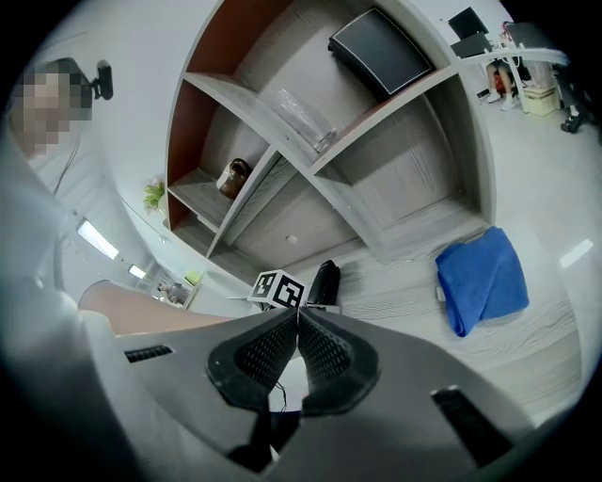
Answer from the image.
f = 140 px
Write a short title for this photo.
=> Gripper facing a cubby shelf
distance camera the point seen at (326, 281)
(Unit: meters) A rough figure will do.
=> 0.36 meters
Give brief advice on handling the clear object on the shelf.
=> Grip it gently and avoid dropping it.
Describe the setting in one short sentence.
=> It is a bright indoor room with white walls, a shelving unit and desks in the background.
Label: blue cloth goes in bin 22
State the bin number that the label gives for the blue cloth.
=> The blue cloth goes in bin 22.
